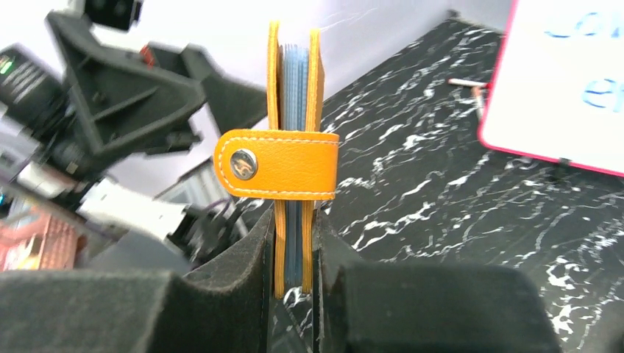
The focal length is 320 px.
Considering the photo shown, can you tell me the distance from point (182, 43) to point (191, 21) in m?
0.043

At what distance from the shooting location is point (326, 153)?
4.09 inches

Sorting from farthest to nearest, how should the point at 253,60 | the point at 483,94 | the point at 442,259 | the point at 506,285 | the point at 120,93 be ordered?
the point at 253,60, the point at 483,94, the point at 442,259, the point at 120,93, the point at 506,285

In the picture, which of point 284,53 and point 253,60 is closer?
point 284,53

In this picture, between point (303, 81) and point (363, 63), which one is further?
point (363, 63)

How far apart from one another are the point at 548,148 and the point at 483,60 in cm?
29.7

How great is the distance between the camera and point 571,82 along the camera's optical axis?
1.440ft

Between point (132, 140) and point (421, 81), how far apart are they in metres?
0.644

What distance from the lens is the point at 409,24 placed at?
0.822 meters

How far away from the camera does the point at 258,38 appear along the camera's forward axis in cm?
66.6

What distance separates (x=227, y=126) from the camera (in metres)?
0.302

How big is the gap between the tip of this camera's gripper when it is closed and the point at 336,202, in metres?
0.437

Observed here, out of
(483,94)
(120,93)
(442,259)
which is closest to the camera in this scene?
(120,93)

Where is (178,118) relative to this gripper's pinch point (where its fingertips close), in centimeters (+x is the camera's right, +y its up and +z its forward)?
(-7.5, 5.6, 4.8)

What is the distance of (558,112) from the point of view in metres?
0.454

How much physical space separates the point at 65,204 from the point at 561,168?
2.516 ft

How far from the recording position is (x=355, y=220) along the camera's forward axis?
1.796 ft

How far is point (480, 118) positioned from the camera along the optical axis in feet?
1.924

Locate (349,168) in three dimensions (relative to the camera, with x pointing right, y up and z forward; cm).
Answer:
(7.3, 2.3, 62.3)

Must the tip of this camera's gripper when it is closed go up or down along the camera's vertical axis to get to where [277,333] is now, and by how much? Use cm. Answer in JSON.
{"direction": "down", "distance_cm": 21.3}

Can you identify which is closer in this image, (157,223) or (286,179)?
(286,179)

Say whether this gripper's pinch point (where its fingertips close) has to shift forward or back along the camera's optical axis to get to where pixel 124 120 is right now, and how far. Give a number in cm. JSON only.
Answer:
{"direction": "forward", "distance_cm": 6.4}

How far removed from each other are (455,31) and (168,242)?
0.787 meters

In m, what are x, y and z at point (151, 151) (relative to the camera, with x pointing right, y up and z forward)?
(-0.123, 0.021, 0.243)

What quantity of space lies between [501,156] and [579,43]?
18.3cm

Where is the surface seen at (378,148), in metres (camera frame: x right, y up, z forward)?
(0.130, 0.061, 0.628)

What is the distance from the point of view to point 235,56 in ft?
2.181
